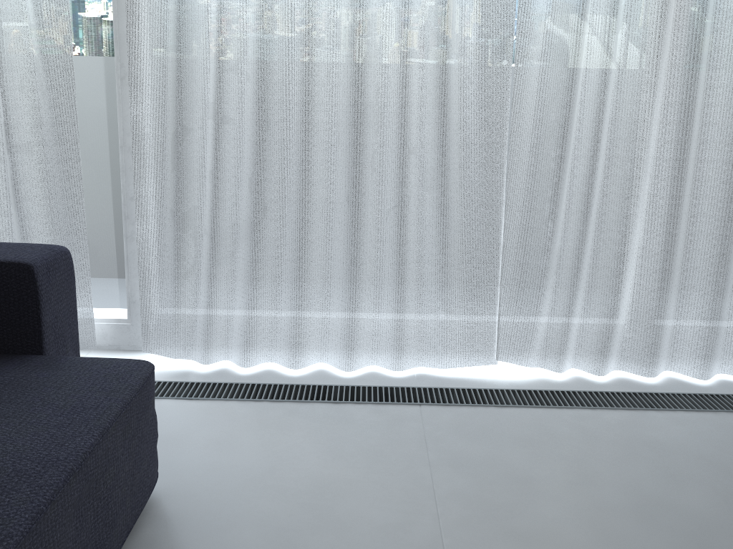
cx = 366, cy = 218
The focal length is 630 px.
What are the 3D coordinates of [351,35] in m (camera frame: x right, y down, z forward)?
(-0.04, -0.52, 1.79)

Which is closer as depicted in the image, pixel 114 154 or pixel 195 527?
pixel 195 527

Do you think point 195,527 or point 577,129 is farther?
point 577,129

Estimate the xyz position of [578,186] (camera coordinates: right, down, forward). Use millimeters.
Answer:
(640, -94, 1907)

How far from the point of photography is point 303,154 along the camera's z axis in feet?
6.12

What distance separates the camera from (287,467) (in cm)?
148

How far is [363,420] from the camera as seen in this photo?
1.70 metres

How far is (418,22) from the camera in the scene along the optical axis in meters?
1.83

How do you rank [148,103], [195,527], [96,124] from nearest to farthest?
[195,527], [148,103], [96,124]

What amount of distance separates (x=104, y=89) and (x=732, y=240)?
1987mm

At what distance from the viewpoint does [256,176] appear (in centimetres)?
186

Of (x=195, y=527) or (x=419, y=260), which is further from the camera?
(x=419, y=260)

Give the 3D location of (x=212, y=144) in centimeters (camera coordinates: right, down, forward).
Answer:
(-45, -22, 187)

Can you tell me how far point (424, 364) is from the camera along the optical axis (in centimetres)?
202

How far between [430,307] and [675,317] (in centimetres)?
78

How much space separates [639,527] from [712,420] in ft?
1.98

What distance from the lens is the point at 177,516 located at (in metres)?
1.30

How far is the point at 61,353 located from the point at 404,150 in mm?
1042

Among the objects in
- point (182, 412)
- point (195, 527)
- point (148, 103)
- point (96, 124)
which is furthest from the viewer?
point (96, 124)

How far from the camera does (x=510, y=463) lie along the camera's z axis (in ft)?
4.97

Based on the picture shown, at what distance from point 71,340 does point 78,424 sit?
475 mm

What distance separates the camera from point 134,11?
1.80 m

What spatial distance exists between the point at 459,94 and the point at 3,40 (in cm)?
134
